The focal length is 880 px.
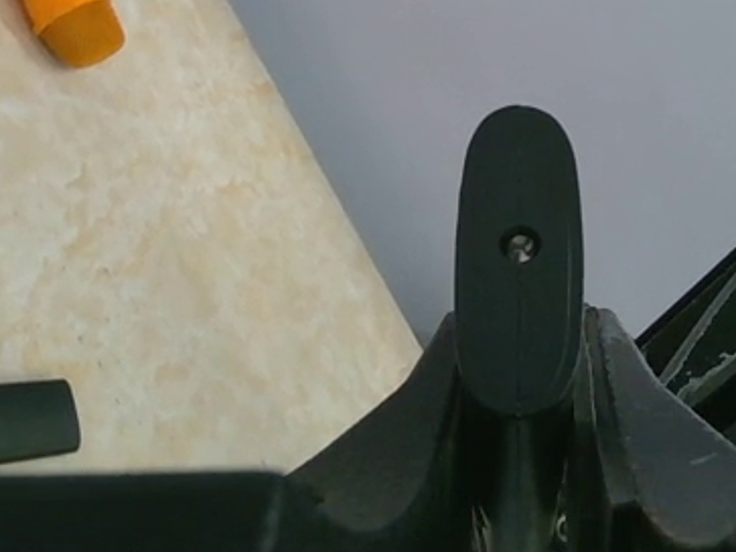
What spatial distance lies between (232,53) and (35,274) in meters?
0.332

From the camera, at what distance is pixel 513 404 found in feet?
0.314

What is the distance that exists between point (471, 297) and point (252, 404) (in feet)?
1.798

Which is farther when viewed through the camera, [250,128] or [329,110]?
[329,110]

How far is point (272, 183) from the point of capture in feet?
2.505

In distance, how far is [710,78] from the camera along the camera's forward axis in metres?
0.746

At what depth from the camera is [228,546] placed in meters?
0.038

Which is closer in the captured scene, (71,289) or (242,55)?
(71,289)

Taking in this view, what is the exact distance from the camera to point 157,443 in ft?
1.809

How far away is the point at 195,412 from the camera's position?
586 millimetres

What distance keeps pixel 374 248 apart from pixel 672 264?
30.3cm

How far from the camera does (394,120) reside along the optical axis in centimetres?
86.5

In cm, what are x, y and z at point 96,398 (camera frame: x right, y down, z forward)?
(-14.6, 6.6, 52.6)

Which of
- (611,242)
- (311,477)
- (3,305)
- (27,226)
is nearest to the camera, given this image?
(311,477)

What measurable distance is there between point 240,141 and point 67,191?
0.205m

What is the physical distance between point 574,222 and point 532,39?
0.734 m

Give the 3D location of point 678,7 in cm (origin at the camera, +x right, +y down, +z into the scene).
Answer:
(27.5, -24.0, 73.4)

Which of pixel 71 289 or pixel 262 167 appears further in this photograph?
pixel 262 167

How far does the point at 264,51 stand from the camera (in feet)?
2.887

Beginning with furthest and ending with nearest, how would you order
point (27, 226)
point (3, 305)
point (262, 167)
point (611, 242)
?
point (611, 242), point (262, 167), point (27, 226), point (3, 305)

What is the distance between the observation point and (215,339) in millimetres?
629

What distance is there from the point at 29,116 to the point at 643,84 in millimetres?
502

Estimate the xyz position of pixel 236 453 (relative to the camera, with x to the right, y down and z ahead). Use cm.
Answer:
(-8.1, 11.4, 60.3)
